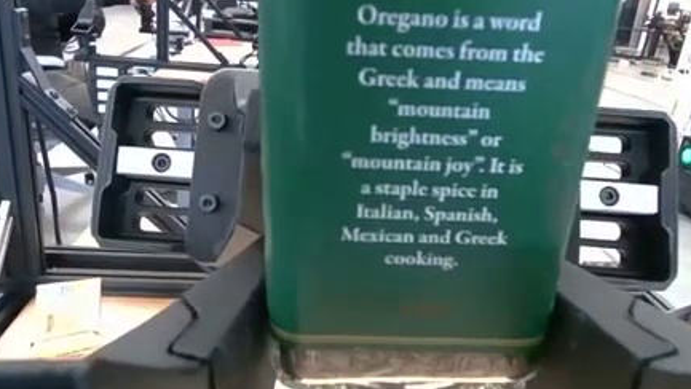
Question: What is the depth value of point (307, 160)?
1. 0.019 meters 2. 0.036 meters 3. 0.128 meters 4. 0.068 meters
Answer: 4

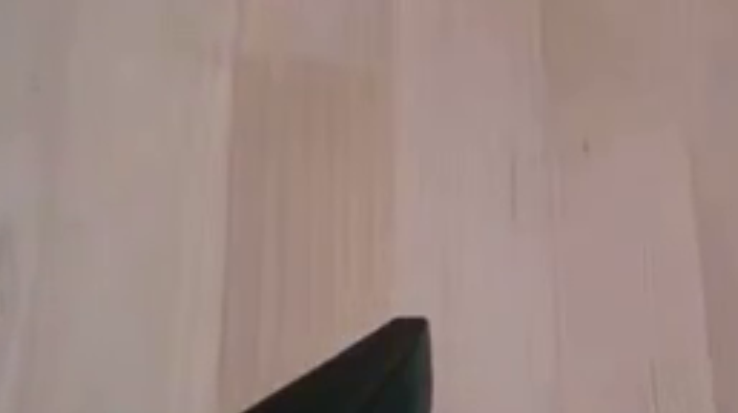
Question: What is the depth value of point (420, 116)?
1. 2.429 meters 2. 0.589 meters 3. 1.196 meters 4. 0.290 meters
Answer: 4

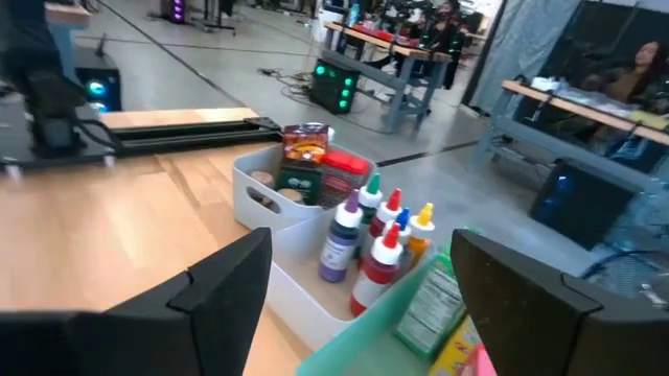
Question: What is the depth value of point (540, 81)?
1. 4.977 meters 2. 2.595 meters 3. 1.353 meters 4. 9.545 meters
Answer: 2

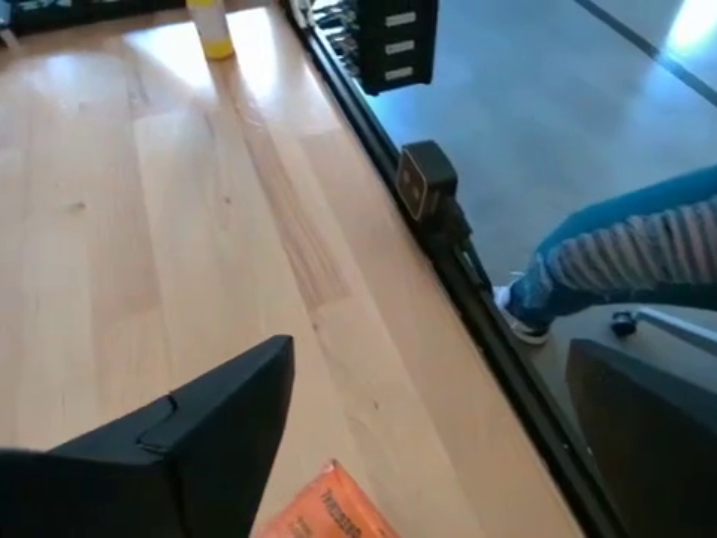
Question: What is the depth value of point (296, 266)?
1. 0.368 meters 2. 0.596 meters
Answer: 1

